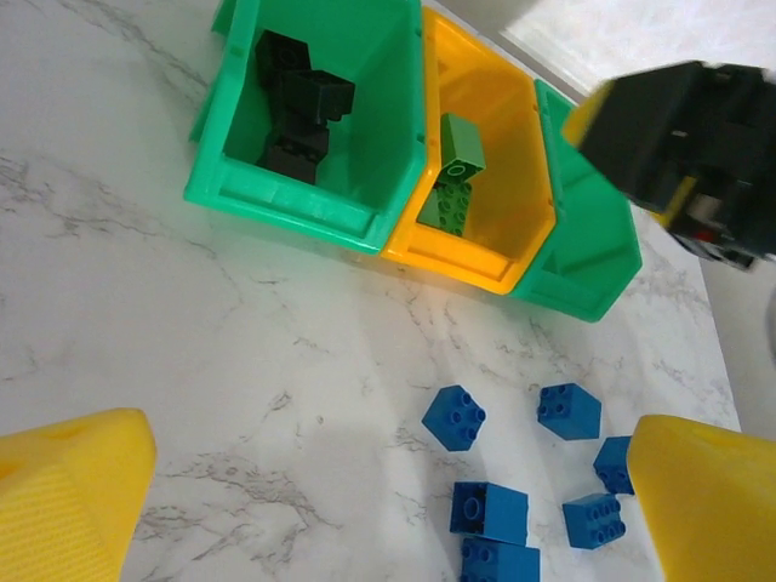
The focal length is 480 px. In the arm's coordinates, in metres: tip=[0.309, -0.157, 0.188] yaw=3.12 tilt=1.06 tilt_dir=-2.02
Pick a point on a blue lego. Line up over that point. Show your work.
Blue lego: pixel (454, 418)
Where the gripper would land: (172, 464)
Offset right in the picture ≈ 0.166 m
Offset up in the picture ≈ 0.035 m
Picture right, in the arm's axes = (cos(yaw), sin(yaw)) = (cos(3.12), sin(3.12)) = (-1.000, 0.022)
Picture up, in the arm's axes = (-sin(yaw), cos(yaw)) = (-0.022, -1.000)
Move = offset right × picture right + offset up × picture up = 0.166 × (-1.000, 0.022) + 0.035 × (-0.022, -1.000) = (-0.167, -0.031) m
Target = tip + move = (0.309, -0.157) + (-0.167, -0.031) = (0.142, -0.188) m
Distance to move = √((-0.167)² + (-0.031)²) = 0.170 m
Lined up before the move (within 0.02 m)? 0.170 ≥ 0.02, so no
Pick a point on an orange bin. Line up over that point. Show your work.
Orange bin: pixel (473, 84)
Where the gripper would land: (172, 464)
Offset right in the picture ≈ 0.168 m
Offset up in the picture ≈ 0.300 m
Picture right, in the arm's axes = (cos(yaw), sin(yaw)) = (cos(3.12), sin(3.12)) = (-1.000, 0.022)
Picture up, in the arm's axes = (-sin(yaw), cos(yaw)) = (-0.022, -1.000)
Move = offset right × picture right + offset up × picture up = 0.168 × (-1.000, 0.022) + 0.300 × (-0.022, -1.000) = (-0.175, -0.296) m
Target = tip + move = (0.309, -0.157) + (-0.175, -0.296) = (0.134, -0.453) m
Distance to move = √((-0.175)² + (-0.296)²) = 0.344 m
Lined up before the move (within 0.02 m)? 0.344 ≥ 0.02, so no
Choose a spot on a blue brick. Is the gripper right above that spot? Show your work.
Blue brick: pixel (570, 411)
Where the gripper would land: (172, 464)
Offset right in the picture ≈ 0.277 m
Offset up in the picture ≈ 0.048 m
Picture right, in the arm's axes = (cos(yaw), sin(yaw)) = (cos(3.12), sin(3.12)) = (-1.000, 0.022)
Picture up, in the arm's axes = (-sin(yaw), cos(yaw)) = (-0.022, -1.000)
Move = offset right × picture right + offset up × picture up = 0.277 × (-1.000, 0.022) + 0.048 × (-0.022, -1.000) = (-0.278, -0.042) m
Target = tip + move = (0.309, -0.157) + (-0.278, -0.042) = (0.031, -0.199) m
Distance to move = √((-0.278)² + (-0.042)²) = 0.281 m
Lined up (within 0.02 m)? 0.281 ≥ 0.02, so no
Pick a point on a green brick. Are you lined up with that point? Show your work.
Green brick: pixel (462, 144)
Where the gripper would land: (172, 464)
Offset right in the picture ≈ 0.143 m
Offset up in the picture ≈ 0.219 m
Picture right, in the arm's axes = (cos(yaw), sin(yaw)) = (cos(3.12), sin(3.12)) = (-1.000, 0.022)
Picture up, in the arm's axes = (-sin(yaw), cos(yaw)) = (-0.022, -1.000)
Move = offset right × picture right + offset up × picture up = 0.143 × (-1.000, 0.022) + 0.219 × (-0.022, -1.000) = (-0.148, -0.216) m
Target = tip + move = (0.309, -0.157) + (-0.148, -0.216) = (0.161, -0.373) m
Distance to move = √((-0.148)² + (-0.216)²) = 0.262 m
Lined up (within 0.02 m)? 0.262 ≥ 0.02, so no
